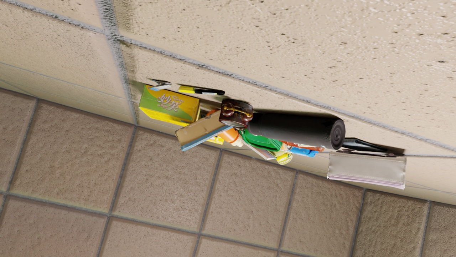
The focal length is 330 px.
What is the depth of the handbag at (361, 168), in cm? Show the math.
Opposite edges: (328, 167), (405, 173)
Actual size across the line of sight ≈ 22.4 cm
Size in the image = sqrt((405 - 328)^2 + (173 - 167)^2) = 77 px
Distance = focal length * actual size / size in the image = 330 * 22.4 / 77 = 96.0 cm
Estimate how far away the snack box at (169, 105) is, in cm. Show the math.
Opposite edges: (140, 99), (199, 115)
Actual size across the line of sight ≈ 18.5 cm
Size in the image = sqrt((199 - 140)^2 + (115 - 99)^2) = 61 px
Distance = focal length * actual size / size in the image = 330 * 18.5 / 61 = 100.1 cm
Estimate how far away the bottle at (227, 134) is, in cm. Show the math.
Opposite edges: (210, 111), (241, 147)
Actual size across the line of sight ≈ 14.7 cm
Size in the image = sqrt((241 - 210)^2 + (147 - 111)^2) = 48 px
Distance = focal length * actual size / size in the image = 330 * 14.7 / 48 = 101.1 cm
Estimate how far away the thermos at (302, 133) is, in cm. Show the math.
Opposite edges: (247, 126), (345, 135)
Actual size across the line of sight ≈ 24.0 cm
Size in the image = sqrt((345 - 247)^2 + (135 - 126)^2) = 98 px
Distance = focal length * actual size / size in the image = 330 * 24.0 / 98 = 80.8 cm
